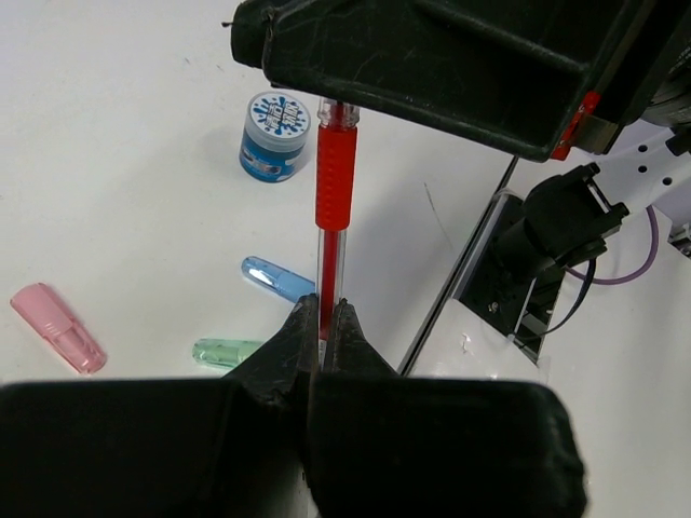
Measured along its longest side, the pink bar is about 8.7 cm.
